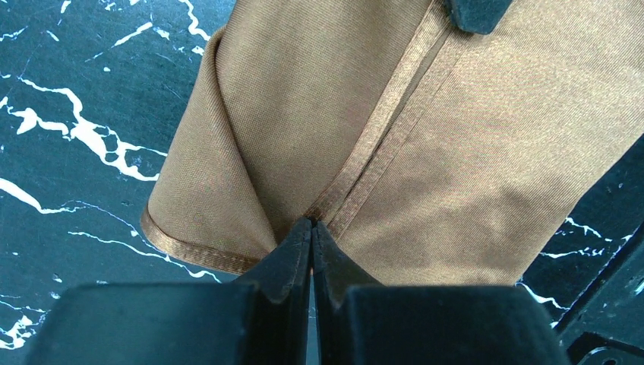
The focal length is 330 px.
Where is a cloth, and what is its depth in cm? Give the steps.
Location: (383, 123)
Opposite edges: (173, 142), (634, 142)
Apparent span = 634 - 173 = 461 px
Real span ≈ 18.3 cm
Depth = focal length · real span / apparent span = 330 · 18.3 / 461 = 13.1 cm
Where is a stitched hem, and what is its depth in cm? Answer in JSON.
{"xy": [204, 256], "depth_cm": 13.6}
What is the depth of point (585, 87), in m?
0.125
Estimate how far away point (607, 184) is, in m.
0.145
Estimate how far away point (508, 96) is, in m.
0.128
